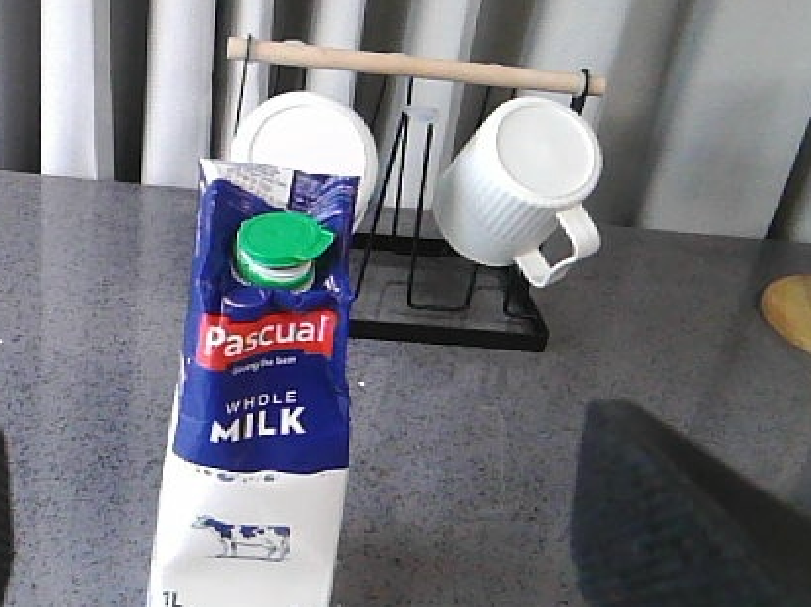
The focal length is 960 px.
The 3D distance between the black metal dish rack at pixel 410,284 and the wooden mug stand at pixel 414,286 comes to 19 millimetres.
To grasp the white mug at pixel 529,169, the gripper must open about 101 millimetres.
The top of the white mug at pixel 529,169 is 165 millimetres above the table.
